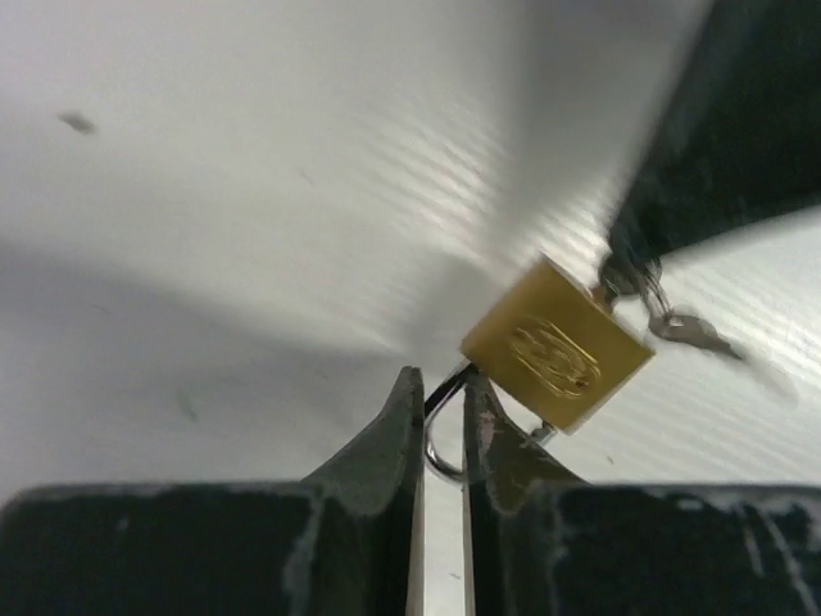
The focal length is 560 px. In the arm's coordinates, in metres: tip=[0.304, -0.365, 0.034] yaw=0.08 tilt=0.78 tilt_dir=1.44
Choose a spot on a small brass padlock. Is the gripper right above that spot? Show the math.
Small brass padlock: pixel (548, 345)
Going straight down, the gripper lands at: (433, 361)
Gap right in the picture: about 0.020 m
Gap up in the picture: about 0.012 m
Picture right, in the arm's axes = (cos(yaw), sin(yaw)) = (cos(0.08), sin(0.08)) = (0.997, 0.080)
Picture up, in the arm's axes = (-sin(yaw), cos(yaw)) = (-0.080, 0.997)
Move = gap right * picture right + gap up * picture up = 0.020 * (0.997, 0.080) + 0.012 * (-0.080, 0.997) = (0.019, 0.014) m
New position = tip + move = (0.304, -0.365) + (0.019, 0.014) = (0.323, -0.351) m
Length of the move = sqrt(0.019^2 + 0.014^2) = 0.024 m
Lined up (within 0.02 m)? 0.024 >= 0.02, so no
